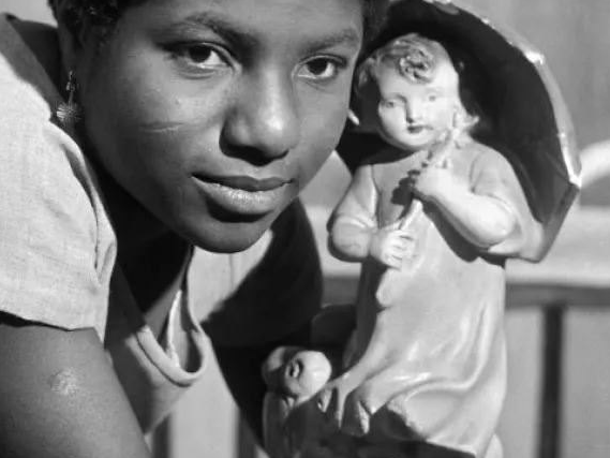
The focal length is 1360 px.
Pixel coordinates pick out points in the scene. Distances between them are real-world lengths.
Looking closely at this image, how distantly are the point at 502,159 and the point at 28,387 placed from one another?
34cm

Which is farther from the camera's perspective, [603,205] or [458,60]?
[603,205]

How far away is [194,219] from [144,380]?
17cm

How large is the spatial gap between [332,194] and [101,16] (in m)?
1.02

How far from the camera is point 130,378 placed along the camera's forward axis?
0.89m

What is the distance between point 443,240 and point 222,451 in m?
1.08

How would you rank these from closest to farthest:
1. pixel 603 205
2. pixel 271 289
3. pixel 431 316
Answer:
pixel 431 316 → pixel 271 289 → pixel 603 205

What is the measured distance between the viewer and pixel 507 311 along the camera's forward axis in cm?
184

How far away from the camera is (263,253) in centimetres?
100

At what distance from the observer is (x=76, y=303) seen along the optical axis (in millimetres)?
728

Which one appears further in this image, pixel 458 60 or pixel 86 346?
pixel 458 60

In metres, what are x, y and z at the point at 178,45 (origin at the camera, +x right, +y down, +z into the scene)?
(-0.07, -0.10, 0.74)

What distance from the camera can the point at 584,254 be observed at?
1.83 meters

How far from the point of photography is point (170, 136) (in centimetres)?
74

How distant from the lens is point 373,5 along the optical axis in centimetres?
80

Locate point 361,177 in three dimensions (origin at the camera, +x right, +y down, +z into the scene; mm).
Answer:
(37, -33, 890)

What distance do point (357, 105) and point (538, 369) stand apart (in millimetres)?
1059

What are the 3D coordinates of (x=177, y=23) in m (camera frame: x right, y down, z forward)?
(-0.07, -0.11, 0.73)

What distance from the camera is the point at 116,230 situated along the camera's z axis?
861 mm

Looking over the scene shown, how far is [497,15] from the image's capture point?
5.76ft

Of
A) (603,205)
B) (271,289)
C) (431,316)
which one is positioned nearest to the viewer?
(431,316)

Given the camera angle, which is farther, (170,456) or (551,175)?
(170,456)

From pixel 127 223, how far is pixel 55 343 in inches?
6.3
